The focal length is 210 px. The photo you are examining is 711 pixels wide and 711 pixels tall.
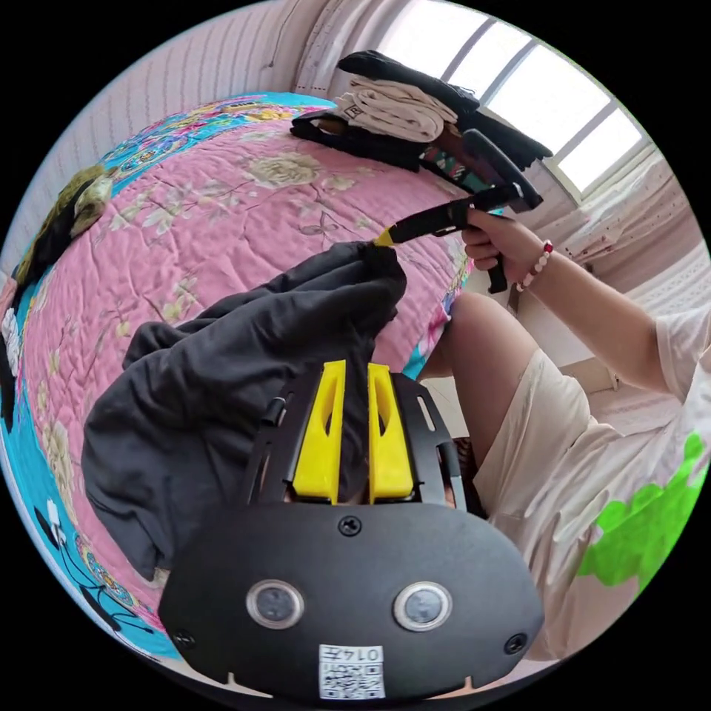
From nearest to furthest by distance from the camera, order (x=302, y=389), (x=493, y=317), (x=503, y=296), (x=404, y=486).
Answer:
1. (x=404, y=486)
2. (x=302, y=389)
3. (x=493, y=317)
4. (x=503, y=296)

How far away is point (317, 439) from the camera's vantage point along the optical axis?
7.5 centimetres

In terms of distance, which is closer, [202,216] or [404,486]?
[404,486]

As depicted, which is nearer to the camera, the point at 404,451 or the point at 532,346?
the point at 404,451

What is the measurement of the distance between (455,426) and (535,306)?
1003 mm

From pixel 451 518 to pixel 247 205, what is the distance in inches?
16.98

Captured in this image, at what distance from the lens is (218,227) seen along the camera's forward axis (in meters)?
0.236

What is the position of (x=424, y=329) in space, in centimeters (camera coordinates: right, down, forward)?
(9.7, -4.6, 29.2)

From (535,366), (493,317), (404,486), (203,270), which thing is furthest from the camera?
(493,317)

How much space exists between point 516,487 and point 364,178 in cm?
61.9

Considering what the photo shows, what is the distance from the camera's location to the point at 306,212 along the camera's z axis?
28.0 centimetres

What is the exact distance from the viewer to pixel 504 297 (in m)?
1.240

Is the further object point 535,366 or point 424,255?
point 424,255

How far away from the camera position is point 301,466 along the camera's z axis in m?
0.066

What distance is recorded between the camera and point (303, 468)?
0.066 metres

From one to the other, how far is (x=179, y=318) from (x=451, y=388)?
968 mm

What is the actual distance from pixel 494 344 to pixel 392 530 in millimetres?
337

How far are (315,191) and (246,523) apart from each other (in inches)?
17.44

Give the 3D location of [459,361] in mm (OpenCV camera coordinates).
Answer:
(186, 0, 353)

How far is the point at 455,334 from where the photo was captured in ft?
1.187

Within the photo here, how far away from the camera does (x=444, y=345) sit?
1.314 ft

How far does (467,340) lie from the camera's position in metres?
0.336

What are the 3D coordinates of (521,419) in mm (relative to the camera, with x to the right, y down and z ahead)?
(231, 81, 234)
